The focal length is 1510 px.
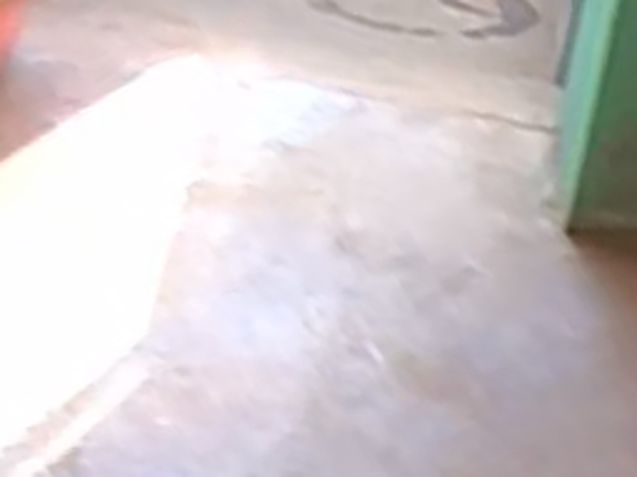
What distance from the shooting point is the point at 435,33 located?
233.8 centimetres

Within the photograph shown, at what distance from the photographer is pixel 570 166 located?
170.5cm

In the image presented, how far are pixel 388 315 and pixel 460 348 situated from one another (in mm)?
84

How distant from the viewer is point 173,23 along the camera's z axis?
221.2cm

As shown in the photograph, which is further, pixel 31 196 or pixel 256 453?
pixel 31 196

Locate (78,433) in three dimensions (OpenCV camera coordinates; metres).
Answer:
(-0.212, 0.172, 1.315)

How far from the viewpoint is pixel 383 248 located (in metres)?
1.62

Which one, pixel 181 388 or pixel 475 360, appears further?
pixel 475 360

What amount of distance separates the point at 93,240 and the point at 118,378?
268 millimetres

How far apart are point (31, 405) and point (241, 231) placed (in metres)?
0.32

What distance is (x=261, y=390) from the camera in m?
1.39

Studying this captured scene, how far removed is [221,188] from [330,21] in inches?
26.86

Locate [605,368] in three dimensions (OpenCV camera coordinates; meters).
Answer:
(0.293, 0.133, 1.544)

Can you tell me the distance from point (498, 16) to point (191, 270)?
975 millimetres

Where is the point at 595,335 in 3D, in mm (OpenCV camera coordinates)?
(290, 102, 1587)

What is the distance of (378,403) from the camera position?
4.613 ft

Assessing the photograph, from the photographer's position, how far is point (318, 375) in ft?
4.78

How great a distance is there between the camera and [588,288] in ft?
5.34

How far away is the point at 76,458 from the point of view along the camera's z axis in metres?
1.28

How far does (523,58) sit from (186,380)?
1037mm
